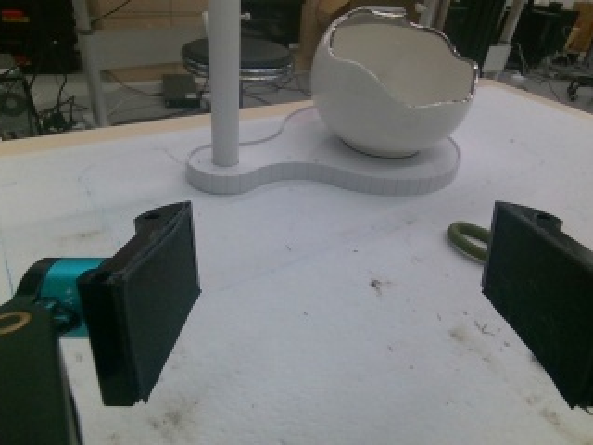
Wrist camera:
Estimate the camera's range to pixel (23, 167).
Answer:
30.3 cm from the camera.
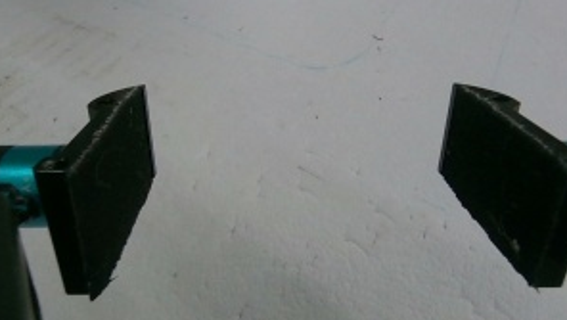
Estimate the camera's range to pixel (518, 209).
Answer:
8.5 cm from the camera.
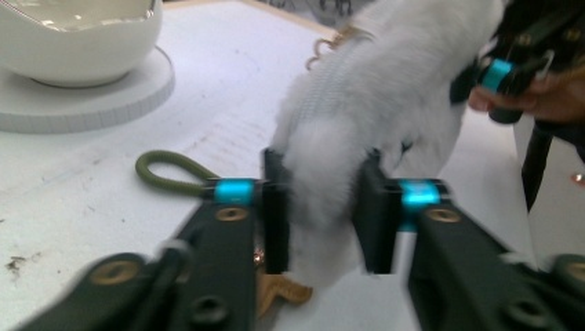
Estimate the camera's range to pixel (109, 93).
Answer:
23.9 cm from the camera.
